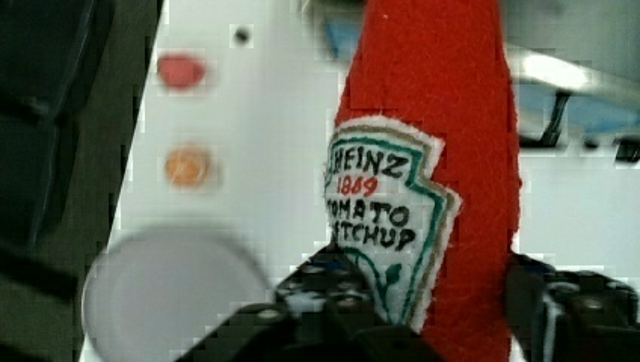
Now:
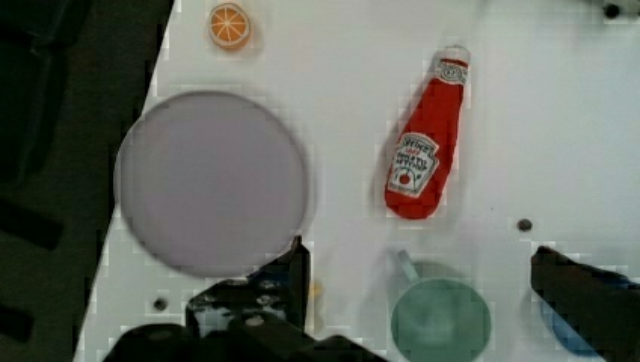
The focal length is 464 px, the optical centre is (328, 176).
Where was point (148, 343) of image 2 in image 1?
on the gripper
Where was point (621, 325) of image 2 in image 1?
on the gripper
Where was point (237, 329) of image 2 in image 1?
on the gripper
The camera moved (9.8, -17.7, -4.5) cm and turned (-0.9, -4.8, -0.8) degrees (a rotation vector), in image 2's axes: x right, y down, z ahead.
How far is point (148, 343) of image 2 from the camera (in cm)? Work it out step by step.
Same point in image 1: it moves with the camera, so can't triangulate
Depth ≈ 9.3 cm
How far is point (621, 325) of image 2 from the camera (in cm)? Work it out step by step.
Same point in image 1: it moves with the camera, so can't triangulate
Depth ≈ 12.0 cm
